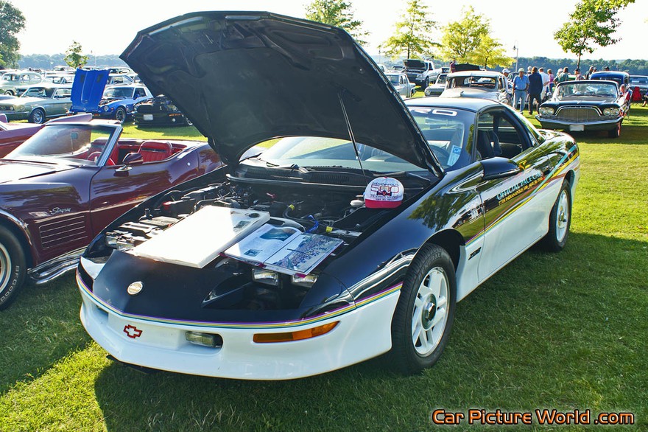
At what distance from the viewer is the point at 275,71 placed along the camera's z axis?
314 centimetres

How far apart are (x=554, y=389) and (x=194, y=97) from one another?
9.83 feet

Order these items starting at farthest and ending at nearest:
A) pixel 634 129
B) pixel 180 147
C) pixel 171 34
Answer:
pixel 634 129 → pixel 180 147 → pixel 171 34

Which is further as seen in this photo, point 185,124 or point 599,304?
point 185,124

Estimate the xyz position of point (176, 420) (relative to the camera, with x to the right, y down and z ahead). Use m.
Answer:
(-0.74, 1.03, 2.49)

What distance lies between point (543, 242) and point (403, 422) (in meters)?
2.91

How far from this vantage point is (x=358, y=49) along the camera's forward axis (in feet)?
8.33

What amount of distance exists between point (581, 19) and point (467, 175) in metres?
28.1

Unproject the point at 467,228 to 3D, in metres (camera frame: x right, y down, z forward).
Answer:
(0.90, 0.08, 3.11)

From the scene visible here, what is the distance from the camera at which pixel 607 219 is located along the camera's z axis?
18.9 ft

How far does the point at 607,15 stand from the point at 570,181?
25.3 m

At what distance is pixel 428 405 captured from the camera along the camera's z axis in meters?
2.56

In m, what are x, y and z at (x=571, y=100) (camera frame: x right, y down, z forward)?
(6.69, -3.11, 13.41)

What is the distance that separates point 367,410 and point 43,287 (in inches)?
124

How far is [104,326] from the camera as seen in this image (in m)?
2.62

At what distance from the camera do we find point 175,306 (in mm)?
2393

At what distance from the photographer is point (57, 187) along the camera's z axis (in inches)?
169

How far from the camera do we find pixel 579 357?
2990mm

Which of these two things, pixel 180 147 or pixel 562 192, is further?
pixel 180 147

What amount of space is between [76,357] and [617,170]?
8622 millimetres

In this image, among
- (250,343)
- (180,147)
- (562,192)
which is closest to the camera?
(250,343)

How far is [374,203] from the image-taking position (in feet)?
9.87

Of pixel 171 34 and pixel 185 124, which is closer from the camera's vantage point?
pixel 171 34
